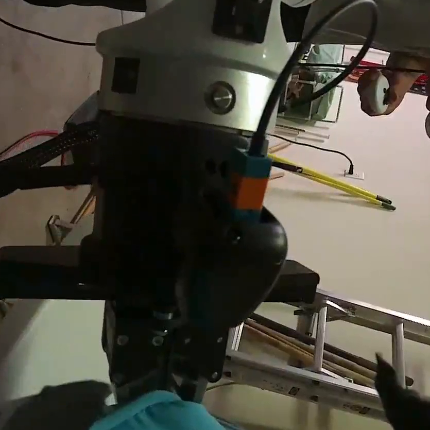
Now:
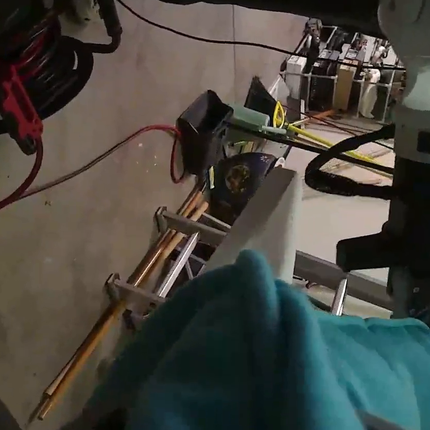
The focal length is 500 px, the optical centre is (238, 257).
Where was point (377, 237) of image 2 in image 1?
moved
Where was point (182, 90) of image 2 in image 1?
[67, 94]
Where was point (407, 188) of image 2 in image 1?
moved
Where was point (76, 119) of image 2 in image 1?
out of view
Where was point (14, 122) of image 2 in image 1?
out of view
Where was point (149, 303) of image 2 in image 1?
hidden
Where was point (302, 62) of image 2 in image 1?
hidden
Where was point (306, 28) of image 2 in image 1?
hidden
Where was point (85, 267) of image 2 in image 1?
out of view
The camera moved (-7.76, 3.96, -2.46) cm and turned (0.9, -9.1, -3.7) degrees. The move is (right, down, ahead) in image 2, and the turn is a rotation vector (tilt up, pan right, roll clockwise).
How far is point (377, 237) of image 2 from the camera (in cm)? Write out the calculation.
Same point in image 1: it moved, so can't triangulate
Estimated depth ~ 35.4 cm
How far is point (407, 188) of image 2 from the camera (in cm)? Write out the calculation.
Same point in image 1: it moved, so can't triangulate
Estimated depth ~ 32.8 cm
